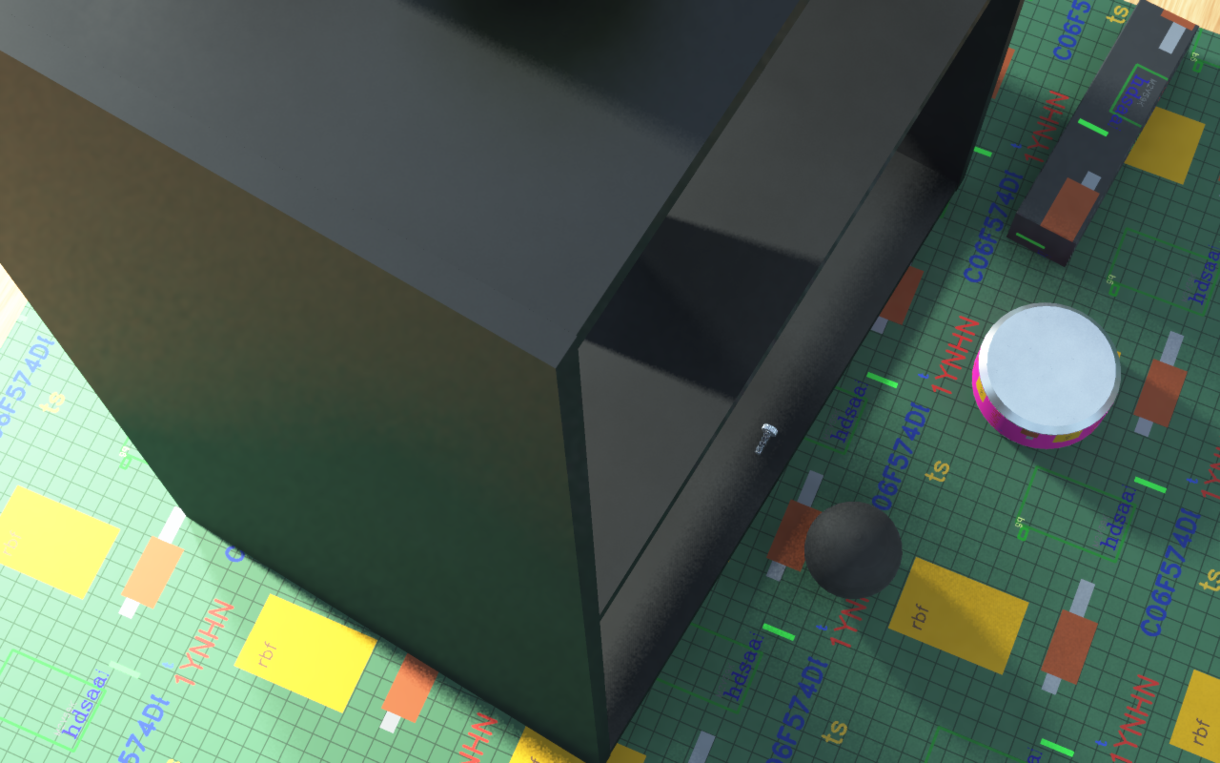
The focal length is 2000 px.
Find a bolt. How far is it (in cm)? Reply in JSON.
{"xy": [765, 437], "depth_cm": 120.0}
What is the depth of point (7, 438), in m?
1.225
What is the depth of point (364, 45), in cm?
58.0
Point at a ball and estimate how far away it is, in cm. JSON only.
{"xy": [853, 549], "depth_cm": 113.4}
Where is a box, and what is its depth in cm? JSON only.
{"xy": [1102, 133], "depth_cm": 124.7}
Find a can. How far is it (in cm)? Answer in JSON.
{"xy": [1046, 376], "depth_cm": 119.2}
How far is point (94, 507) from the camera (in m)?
1.208
